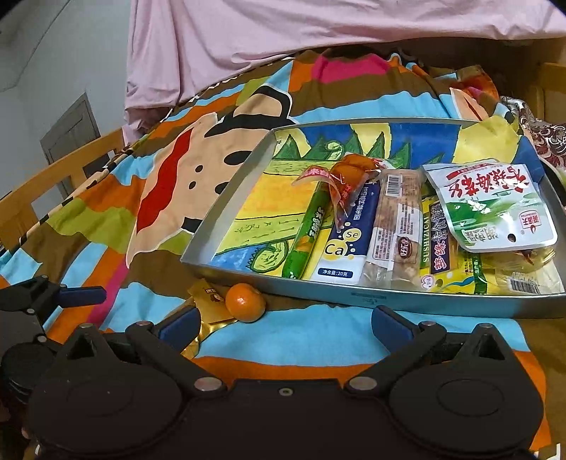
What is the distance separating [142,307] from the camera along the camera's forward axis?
0.22 m

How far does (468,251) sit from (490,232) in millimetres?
28

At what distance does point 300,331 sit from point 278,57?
52.6 cm

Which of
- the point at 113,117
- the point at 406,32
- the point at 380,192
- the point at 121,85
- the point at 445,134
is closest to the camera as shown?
the point at 380,192

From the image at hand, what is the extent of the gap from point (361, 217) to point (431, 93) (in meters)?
0.27

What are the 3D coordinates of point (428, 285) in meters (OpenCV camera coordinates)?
(0.097, 0.028, 0.160)

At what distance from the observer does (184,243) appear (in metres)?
0.32

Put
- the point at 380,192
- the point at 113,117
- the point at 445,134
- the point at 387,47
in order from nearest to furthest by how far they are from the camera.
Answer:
the point at 380,192, the point at 445,134, the point at 387,47, the point at 113,117

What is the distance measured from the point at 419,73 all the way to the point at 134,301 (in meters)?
0.53

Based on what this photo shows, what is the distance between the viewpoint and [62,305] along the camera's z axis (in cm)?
16.8

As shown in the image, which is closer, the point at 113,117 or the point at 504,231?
the point at 504,231

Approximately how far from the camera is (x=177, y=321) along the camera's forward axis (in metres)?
0.10

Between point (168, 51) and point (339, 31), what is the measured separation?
22.12 inches

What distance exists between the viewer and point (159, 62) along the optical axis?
60.8 centimetres

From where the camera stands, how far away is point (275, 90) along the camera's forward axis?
1.340ft

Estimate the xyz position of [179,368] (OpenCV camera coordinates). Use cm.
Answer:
(-2.8, 3.3, 6.1)

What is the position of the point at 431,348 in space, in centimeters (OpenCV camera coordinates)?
(4.6, 3.3, 7.0)

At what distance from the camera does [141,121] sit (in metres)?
0.65

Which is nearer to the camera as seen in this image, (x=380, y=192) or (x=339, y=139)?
(x=380, y=192)

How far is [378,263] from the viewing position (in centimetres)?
17.1

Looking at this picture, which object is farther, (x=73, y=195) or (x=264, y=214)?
(x=73, y=195)

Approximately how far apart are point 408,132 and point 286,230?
20.5cm

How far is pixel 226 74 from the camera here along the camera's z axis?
529 mm
